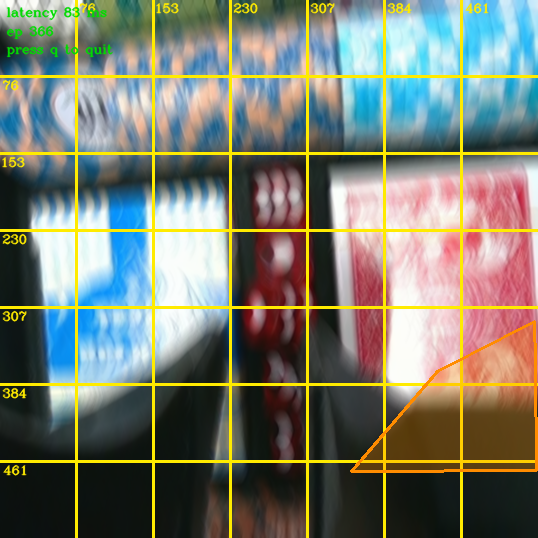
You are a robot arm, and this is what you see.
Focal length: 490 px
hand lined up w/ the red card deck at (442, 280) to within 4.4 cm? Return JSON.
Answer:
{"value": false}
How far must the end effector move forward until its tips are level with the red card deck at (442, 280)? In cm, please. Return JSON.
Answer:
{"value_cm": 1.1}
